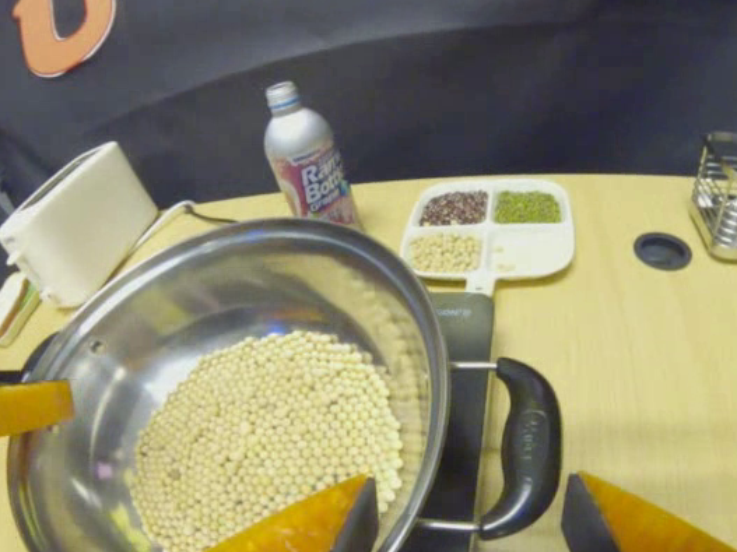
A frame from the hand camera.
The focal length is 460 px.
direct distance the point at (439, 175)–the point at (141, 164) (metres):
0.474
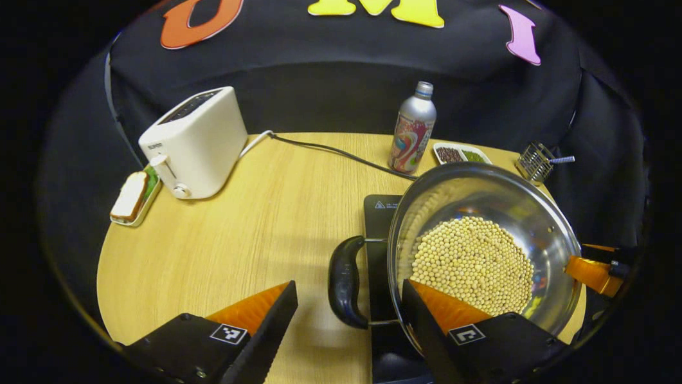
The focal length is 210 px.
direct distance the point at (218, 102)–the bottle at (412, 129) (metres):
0.334
